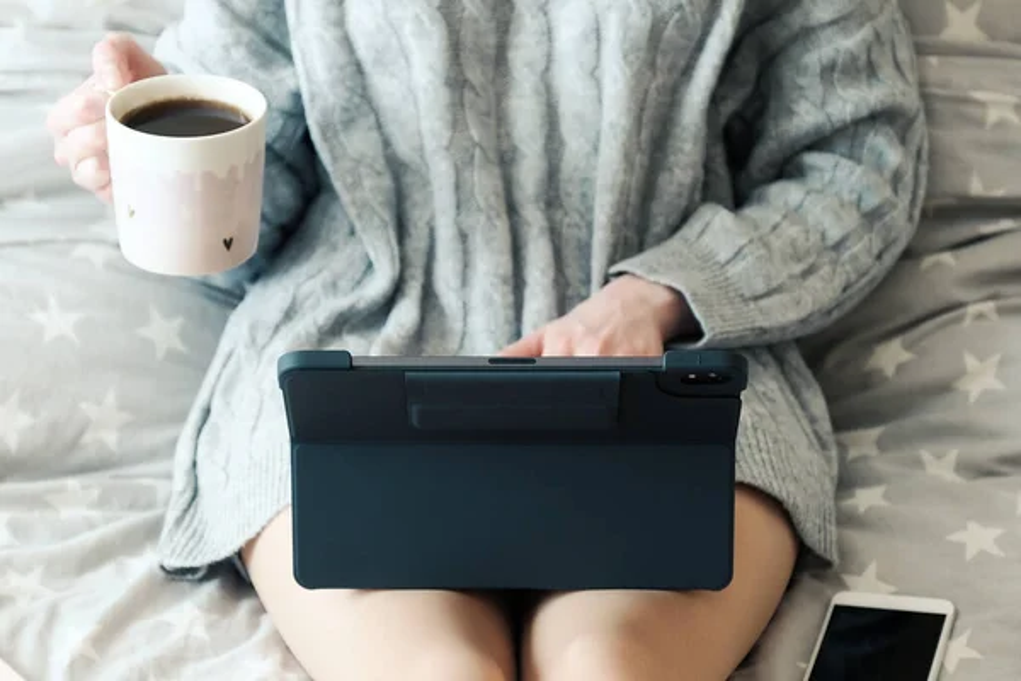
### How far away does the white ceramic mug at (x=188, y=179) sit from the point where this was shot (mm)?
about 1314 millimetres

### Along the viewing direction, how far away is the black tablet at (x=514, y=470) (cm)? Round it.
about 125 centimetres

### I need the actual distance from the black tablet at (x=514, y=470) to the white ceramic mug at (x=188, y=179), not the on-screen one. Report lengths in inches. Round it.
about 10 inches

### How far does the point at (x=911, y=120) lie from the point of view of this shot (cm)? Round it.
about 152 centimetres

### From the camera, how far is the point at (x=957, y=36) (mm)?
about 1604 millimetres

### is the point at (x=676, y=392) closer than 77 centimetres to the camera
no

